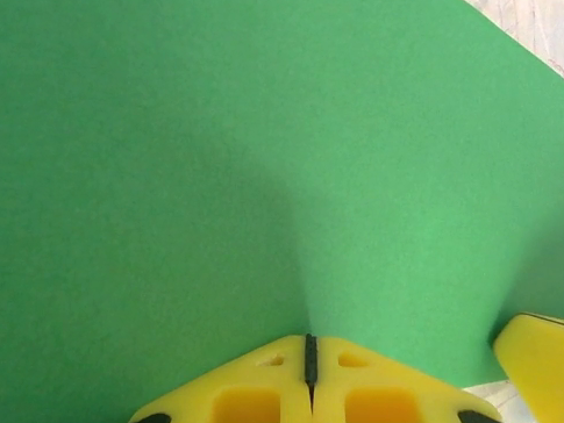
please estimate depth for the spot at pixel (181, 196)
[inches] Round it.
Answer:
3 inches
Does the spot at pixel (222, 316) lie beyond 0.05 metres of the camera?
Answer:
yes
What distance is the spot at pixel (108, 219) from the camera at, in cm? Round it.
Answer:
7 centimetres
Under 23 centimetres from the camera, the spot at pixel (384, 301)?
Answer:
yes
